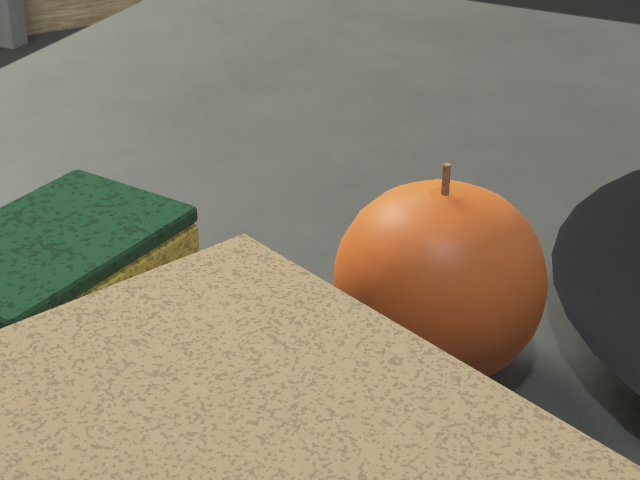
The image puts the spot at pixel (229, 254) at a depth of 36.0cm.
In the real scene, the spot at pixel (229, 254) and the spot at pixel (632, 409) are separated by 13.8cm, point to point.
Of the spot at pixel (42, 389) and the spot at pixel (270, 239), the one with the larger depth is the spot at pixel (270, 239).
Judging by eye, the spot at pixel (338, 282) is 36.1cm from the camera.
